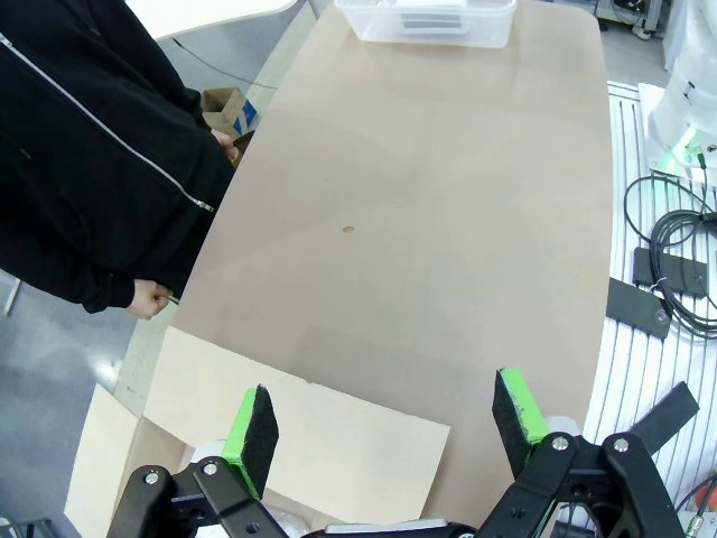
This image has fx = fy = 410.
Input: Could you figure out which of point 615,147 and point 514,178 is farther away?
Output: point 615,147
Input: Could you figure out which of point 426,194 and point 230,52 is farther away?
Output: point 230,52
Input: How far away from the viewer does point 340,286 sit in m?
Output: 0.539m
